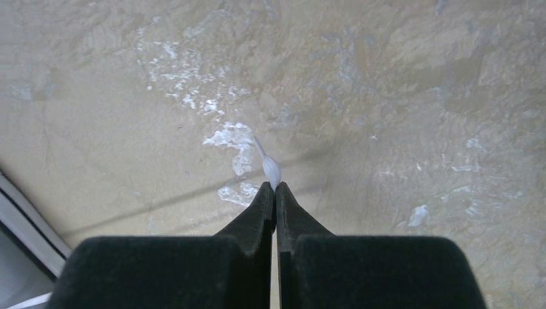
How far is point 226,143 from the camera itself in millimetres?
180

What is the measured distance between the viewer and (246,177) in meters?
0.185

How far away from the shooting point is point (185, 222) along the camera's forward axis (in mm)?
205

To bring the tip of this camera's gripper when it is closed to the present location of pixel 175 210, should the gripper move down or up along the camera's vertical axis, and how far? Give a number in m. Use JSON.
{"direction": "down", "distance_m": 0.022}

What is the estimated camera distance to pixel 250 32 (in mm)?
157

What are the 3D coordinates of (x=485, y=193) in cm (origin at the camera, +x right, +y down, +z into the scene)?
(12.0, 2.0, 16.0)

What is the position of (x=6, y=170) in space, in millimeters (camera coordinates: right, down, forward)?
(-217, 9, 221)

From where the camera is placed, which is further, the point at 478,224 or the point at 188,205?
the point at 188,205

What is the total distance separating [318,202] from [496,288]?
127mm

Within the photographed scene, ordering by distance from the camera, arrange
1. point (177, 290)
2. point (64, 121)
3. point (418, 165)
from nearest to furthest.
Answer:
1. point (177, 290)
2. point (418, 165)
3. point (64, 121)

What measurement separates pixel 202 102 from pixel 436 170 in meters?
0.146

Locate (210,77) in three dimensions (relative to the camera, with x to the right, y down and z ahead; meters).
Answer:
(-0.041, -0.049, 0.169)

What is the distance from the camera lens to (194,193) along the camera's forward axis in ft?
0.643

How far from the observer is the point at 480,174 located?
158 millimetres

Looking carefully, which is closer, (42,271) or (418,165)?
(418,165)

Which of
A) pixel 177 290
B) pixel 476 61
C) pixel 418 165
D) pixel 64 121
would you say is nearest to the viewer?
pixel 177 290

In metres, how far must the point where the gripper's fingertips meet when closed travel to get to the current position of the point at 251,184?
0.039

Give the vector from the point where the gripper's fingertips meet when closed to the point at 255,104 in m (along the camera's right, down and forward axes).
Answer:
(-0.012, -0.048, 0.019)

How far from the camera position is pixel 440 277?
1.23 inches

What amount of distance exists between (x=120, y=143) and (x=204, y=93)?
0.075 m

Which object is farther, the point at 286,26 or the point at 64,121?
the point at 64,121

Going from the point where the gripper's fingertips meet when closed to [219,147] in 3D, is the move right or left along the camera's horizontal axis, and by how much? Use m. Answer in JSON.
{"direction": "left", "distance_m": 0.037}

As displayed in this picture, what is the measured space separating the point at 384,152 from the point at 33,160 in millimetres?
256

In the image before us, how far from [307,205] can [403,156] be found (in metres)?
0.066

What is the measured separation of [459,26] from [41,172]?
0.970 feet

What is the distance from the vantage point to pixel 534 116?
14.4 cm

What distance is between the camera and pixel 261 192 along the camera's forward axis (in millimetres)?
124
